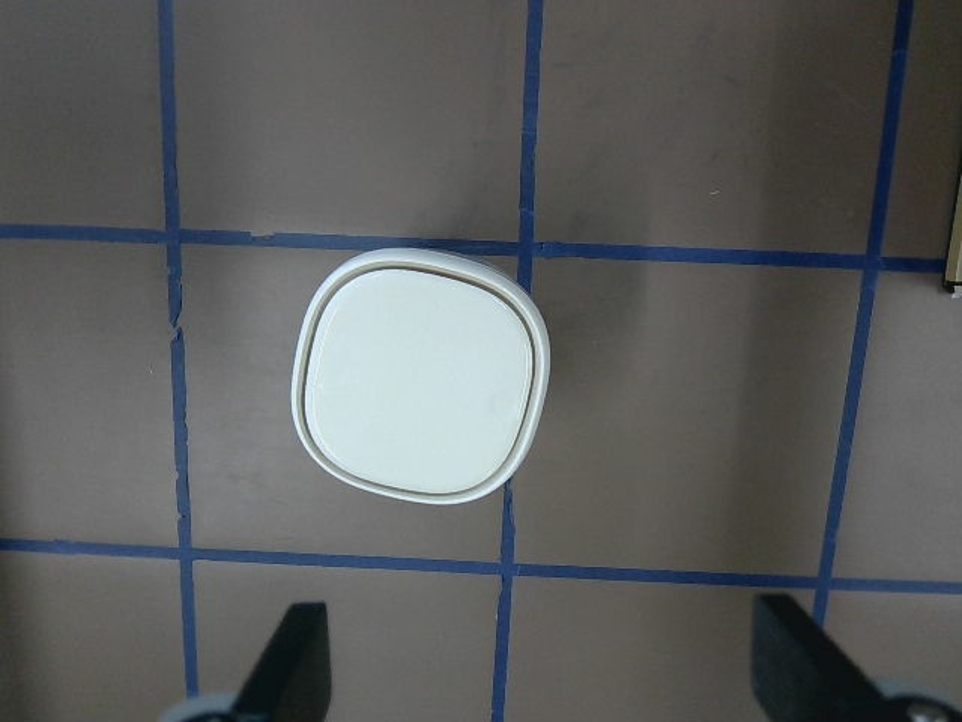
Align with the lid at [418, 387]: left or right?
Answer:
Left
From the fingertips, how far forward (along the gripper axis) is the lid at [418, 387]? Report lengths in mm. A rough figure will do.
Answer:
201 millimetres
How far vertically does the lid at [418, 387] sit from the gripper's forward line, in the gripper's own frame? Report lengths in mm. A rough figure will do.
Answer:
Up by 26 millimetres
